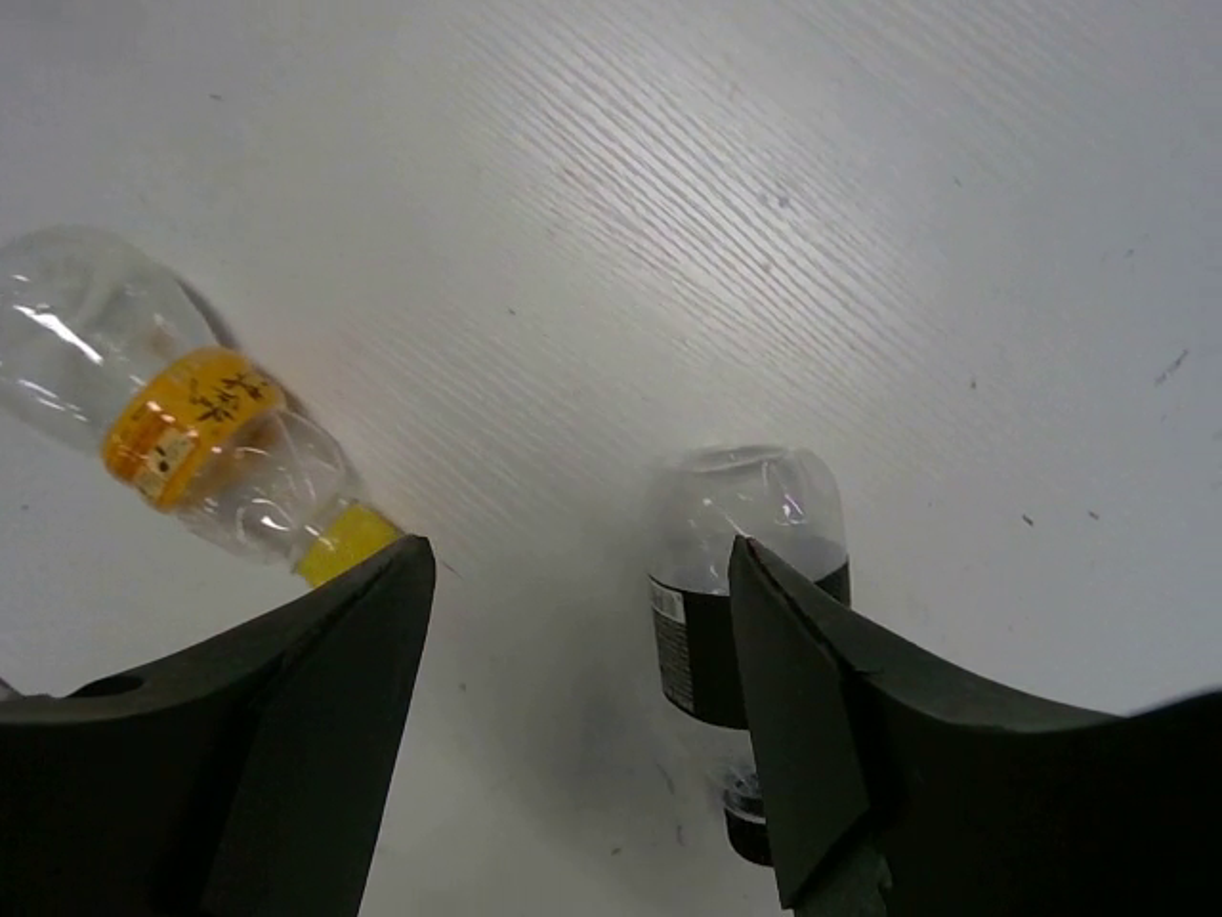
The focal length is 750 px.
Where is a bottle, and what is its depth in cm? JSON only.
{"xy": [117, 367], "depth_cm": 28.3}
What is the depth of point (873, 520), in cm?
26.6
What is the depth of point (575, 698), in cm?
28.3
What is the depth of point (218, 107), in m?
0.269
